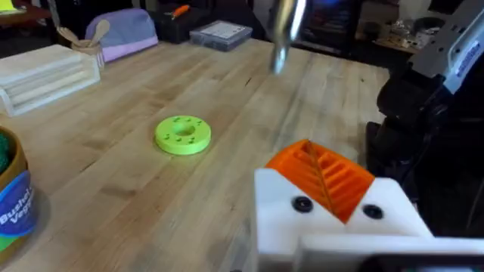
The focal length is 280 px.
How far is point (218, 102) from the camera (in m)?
0.572
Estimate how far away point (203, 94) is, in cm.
59.4
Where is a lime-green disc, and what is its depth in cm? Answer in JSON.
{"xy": [184, 131], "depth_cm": 46.5}
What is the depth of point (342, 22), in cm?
163.2
